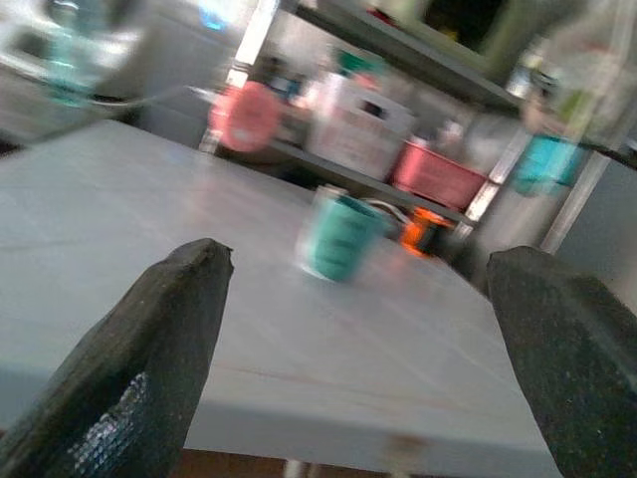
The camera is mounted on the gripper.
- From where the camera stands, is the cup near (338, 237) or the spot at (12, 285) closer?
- the spot at (12, 285)
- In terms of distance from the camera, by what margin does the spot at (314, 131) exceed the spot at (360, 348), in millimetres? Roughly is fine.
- 595 mm
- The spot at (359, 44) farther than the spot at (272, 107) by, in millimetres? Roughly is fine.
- 222 mm
